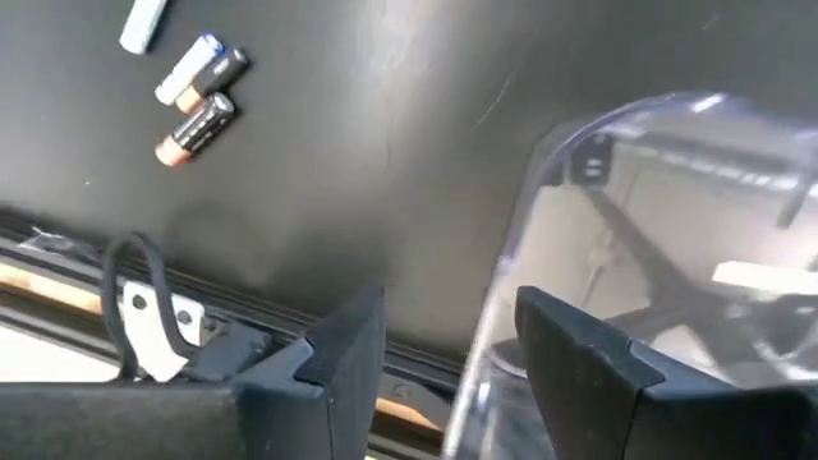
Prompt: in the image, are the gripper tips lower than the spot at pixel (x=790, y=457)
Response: No.

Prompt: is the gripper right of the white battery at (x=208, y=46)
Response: yes

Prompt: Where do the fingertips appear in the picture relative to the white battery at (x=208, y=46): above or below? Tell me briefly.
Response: In the picture, the fingertips are below the white battery at (x=208, y=46).

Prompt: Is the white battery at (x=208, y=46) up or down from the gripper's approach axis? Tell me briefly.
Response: You'd move up.

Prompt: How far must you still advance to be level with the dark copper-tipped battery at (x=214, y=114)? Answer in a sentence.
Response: The remaining forward travel before the fingers are even with the dark copper-tipped battery at (x=214, y=114) is 13.0 centimetres.

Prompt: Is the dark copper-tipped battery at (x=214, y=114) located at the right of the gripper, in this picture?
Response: no

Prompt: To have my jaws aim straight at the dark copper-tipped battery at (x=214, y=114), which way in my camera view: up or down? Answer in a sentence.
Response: To face the dark copper-tipped battery at (x=214, y=114) head-on, the arm should shift in its camera frame up.

